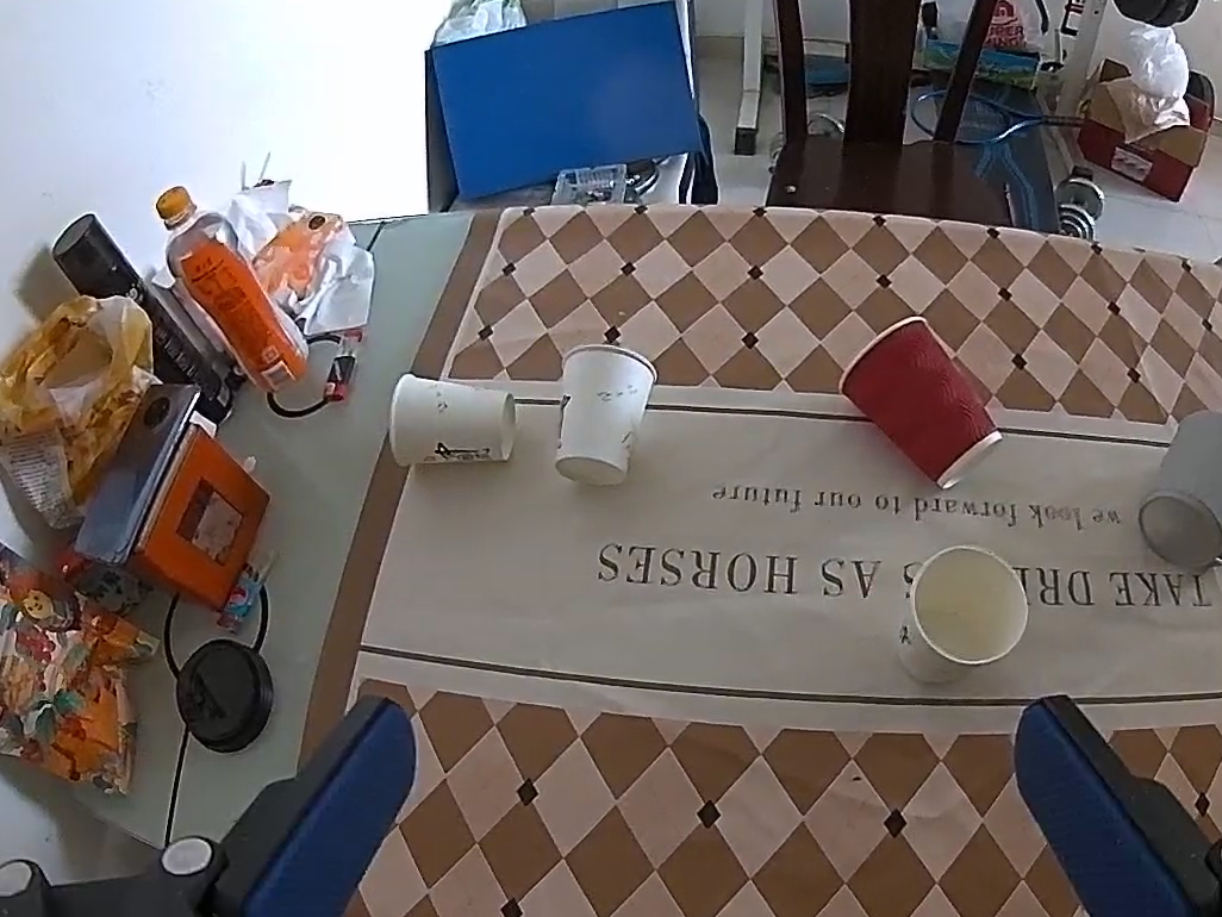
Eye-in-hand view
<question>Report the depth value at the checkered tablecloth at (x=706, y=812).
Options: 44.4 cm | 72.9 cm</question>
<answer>44.4 cm</answer>
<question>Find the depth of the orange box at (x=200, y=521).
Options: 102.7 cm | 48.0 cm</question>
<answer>48.0 cm</answer>
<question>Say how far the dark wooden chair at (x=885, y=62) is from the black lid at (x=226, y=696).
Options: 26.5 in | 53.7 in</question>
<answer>53.7 in</answer>
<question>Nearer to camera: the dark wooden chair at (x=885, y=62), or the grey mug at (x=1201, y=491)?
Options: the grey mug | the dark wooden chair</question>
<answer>the grey mug</answer>
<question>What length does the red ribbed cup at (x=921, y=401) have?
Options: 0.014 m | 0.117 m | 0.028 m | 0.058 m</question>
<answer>0.117 m</answer>
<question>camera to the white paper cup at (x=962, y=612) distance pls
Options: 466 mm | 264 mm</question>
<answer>466 mm</answer>
